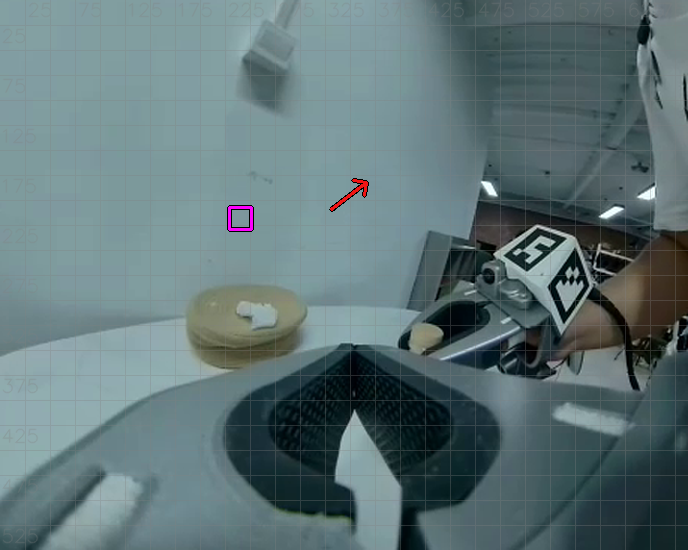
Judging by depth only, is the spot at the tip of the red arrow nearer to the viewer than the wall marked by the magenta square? no
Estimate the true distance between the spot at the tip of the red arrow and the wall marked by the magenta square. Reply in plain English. I get 41.5 cm.
